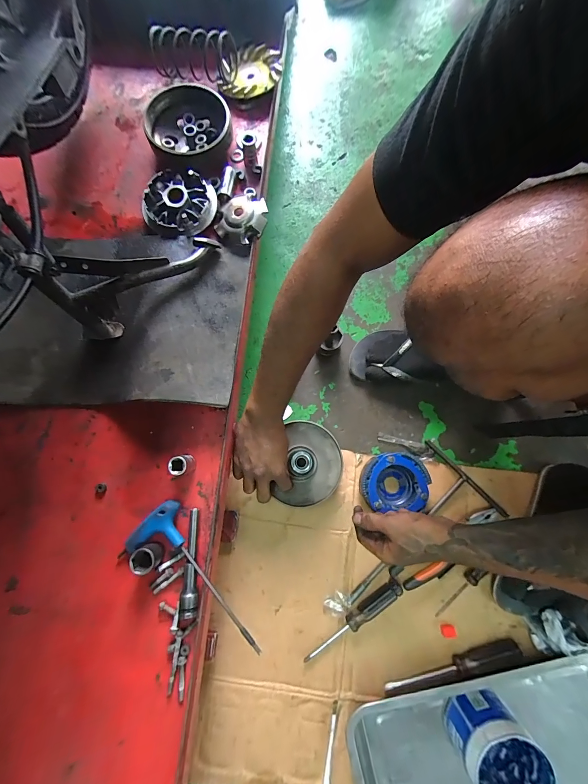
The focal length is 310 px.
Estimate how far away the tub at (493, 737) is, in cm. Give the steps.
Edges: (447, 700), (556, 783)
Physical size ≈ 19.4 cm
Size in pixels = √((556 − 447)² + (783 − 700)²) = 137 px
Depth = focal length × physical size / size in pixels = 310 × 19.4 / 137 = 43.9 cm
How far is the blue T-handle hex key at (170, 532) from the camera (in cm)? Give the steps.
Edges: (124, 545), (260, 650)
Physical size ≈ 21.0 cm
Size in pixels = √((260 − 124)² + (650 − 545)²) = 172 px
Depth = focal length × physical size / size in pixels = 310 × 21.0 / 172 = 37.8 cm
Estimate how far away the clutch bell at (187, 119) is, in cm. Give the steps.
Edges: (143, 119), (231, 119)
Physical size ≈ 14.2 cm
Size in pixels = 231 − 143 = 88 px
Depth = focal length × physical size / size in pixels = 310 × 14.2 / 88 = 50.0 cm
